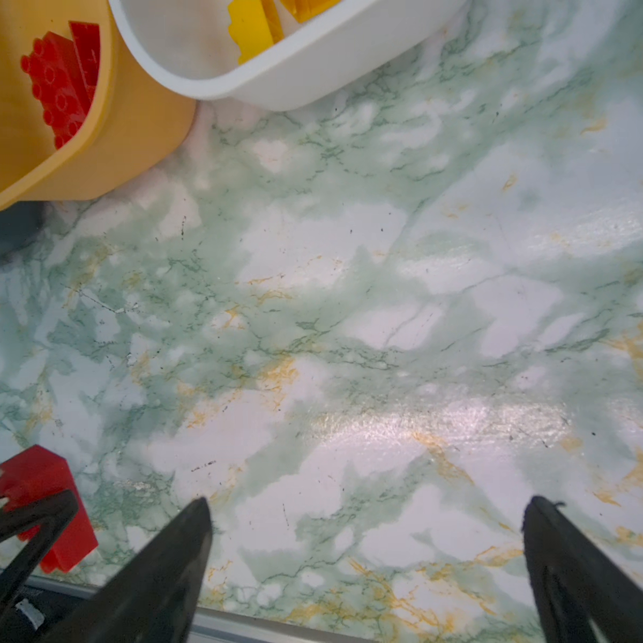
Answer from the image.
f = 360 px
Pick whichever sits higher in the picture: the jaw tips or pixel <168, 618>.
the jaw tips
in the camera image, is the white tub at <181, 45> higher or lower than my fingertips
higher
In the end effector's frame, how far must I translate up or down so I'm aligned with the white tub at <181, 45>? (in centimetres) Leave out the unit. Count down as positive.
-11.7
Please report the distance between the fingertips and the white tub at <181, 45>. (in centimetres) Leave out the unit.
20.2
